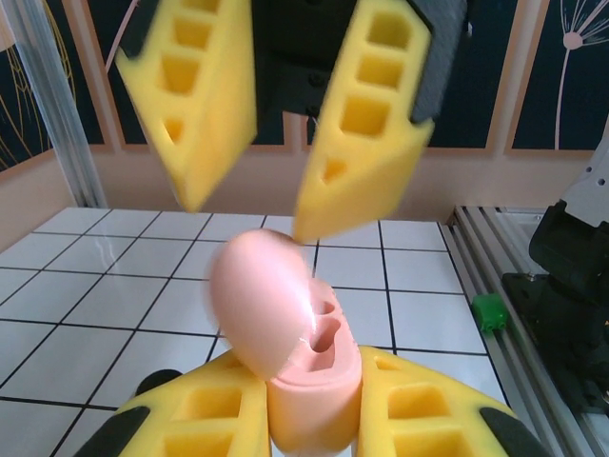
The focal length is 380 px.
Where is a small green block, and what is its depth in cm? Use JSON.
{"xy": [489, 307], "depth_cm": 45.0}
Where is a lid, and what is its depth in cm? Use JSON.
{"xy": [261, 273], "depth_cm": 7.2}
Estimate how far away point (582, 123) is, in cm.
60.6
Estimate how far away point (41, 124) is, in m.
0.664
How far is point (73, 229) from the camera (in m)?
0.651
